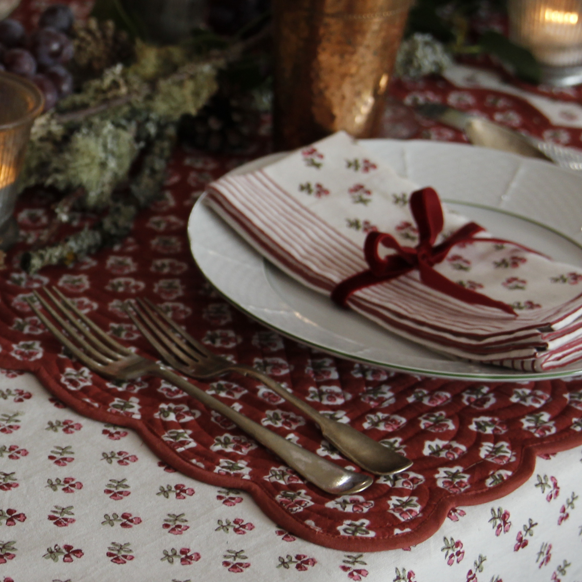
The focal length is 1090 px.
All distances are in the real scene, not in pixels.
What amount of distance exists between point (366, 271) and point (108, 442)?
0.22 meters

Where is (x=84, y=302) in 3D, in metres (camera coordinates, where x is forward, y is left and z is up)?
(0.76, 0.14, -0.01)

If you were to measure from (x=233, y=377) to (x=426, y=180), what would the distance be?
11.2 inches

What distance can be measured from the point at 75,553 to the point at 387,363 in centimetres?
23

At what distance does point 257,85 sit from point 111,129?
0.21 metres

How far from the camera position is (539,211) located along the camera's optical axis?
88cm

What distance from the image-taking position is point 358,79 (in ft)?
2.93

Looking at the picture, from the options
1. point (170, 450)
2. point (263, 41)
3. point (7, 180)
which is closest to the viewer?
point (170, 450)

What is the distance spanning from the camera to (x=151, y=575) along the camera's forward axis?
547 millimetres

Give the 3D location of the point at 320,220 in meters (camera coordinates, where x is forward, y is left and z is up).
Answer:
(0.80, -0.02, 0.05)

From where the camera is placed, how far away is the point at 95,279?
0.79 m

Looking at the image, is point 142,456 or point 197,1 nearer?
point 142,456

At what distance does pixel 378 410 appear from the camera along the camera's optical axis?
0.69m

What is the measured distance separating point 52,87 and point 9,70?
4 cm

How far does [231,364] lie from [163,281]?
129mm

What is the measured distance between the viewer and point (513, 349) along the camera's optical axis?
0.67 meters

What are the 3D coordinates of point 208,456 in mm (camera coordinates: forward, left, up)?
(627, 48, -96)

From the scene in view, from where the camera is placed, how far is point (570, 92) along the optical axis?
1.15 m

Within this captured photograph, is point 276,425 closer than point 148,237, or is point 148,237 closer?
point 276,425

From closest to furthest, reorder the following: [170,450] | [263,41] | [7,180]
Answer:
[170,450]
[7,180]
[263,41]

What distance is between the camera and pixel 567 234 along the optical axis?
85 cm

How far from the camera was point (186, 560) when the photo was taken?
558mm
